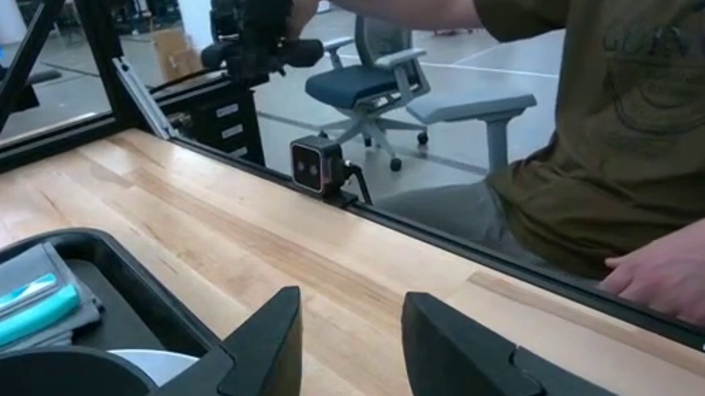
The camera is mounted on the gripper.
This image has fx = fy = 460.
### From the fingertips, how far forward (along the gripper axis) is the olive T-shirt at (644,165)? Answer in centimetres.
30.2 centimetres ahead.

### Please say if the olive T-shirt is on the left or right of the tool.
Confirmed: right.

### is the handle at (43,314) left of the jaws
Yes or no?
Yes

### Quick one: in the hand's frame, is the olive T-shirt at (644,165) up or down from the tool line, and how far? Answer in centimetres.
The gripper should go 3.1 centimetres down.

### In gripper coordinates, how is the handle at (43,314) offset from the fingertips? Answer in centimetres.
It's 18.6 centimetres left, 10.0 centimetres down and 16.4 centimetres forward in the gripper's frame.

